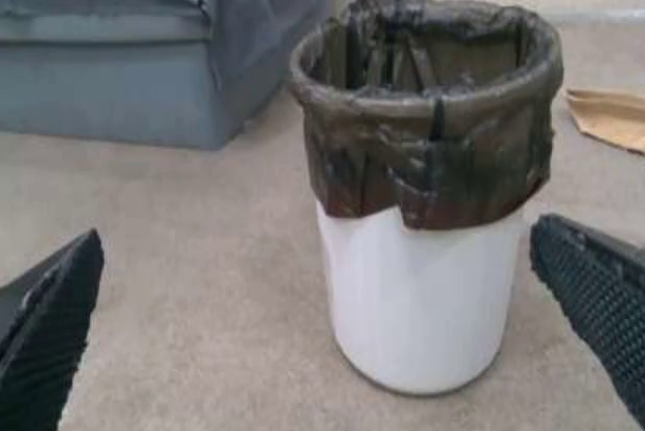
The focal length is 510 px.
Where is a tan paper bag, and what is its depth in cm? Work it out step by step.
Position in the image: (634, 120)
Endpoints: (626, 149), (639, 94)
Size in the image = √((639 - 626)² + (149 - 94)²) = 57 px
True size ≈ 9.0 cm
Distance = focal length · true size / size in the image = 510 · 9.0 / 57 = 80.5 cm
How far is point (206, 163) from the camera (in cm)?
98.4
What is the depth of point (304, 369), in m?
0.528
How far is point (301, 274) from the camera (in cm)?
65.3
